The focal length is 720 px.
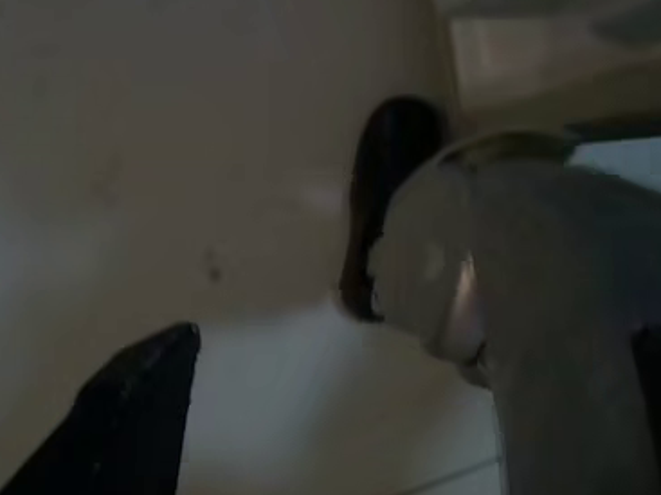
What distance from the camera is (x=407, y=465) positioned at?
0.66m

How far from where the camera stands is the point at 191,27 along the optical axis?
0.59 m

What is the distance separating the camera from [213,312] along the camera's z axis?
2.052ft

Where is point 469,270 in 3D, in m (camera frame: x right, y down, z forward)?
(0.054, 0.009, 0.279)

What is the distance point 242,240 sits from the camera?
2.033 ft

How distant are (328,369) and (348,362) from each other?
19 mm

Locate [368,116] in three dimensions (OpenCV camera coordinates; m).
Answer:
(0.033, -0.110, 0.607)

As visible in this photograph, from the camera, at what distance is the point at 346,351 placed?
0.65 m

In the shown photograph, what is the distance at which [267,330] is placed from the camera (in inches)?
24.95

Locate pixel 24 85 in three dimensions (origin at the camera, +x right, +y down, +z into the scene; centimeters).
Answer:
(-23.9, -12.7, 57.6)

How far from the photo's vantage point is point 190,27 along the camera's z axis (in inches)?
23.08

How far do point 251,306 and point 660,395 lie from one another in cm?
54.2

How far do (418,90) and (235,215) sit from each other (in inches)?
7.31

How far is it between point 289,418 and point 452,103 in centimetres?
30.9

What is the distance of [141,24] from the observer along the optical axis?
1.907ft

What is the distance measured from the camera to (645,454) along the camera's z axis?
0.11 m
